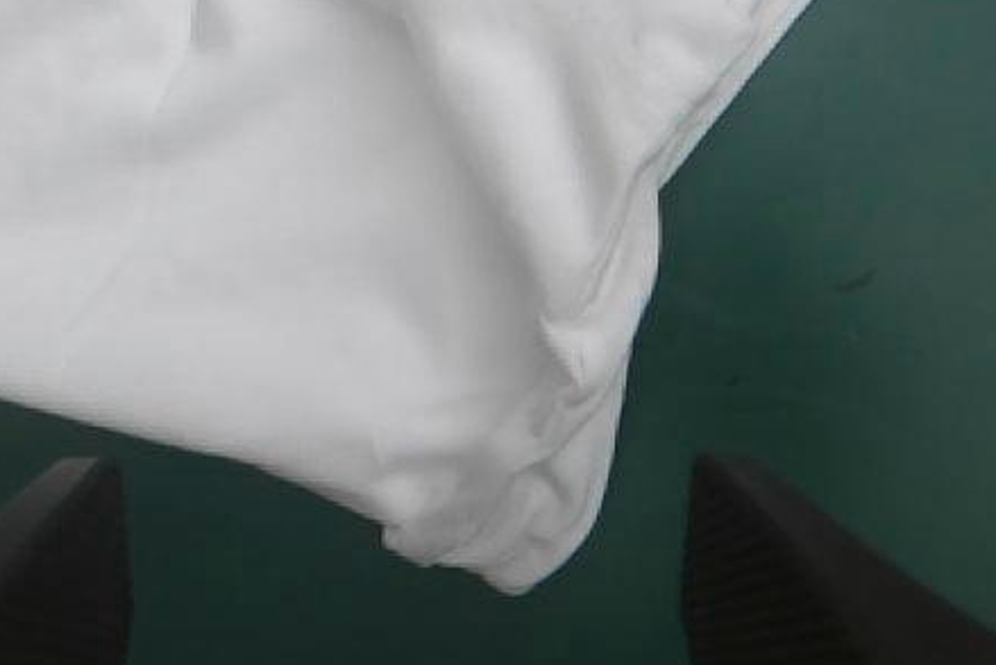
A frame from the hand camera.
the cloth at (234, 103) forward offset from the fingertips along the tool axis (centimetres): 16
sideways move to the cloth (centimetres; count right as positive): -4
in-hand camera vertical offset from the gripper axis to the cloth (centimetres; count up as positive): +1
